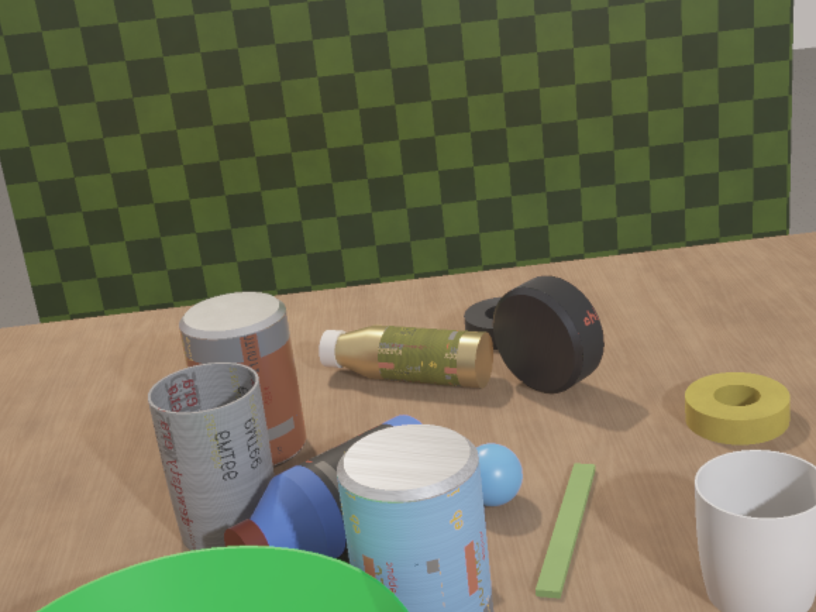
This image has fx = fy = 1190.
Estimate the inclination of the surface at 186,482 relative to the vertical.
1 degree
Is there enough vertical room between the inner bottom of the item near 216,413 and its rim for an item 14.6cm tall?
no
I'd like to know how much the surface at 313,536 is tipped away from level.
83 degrees
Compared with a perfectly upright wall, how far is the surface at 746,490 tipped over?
2 degrees
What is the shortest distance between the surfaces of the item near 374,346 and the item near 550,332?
0.5cm
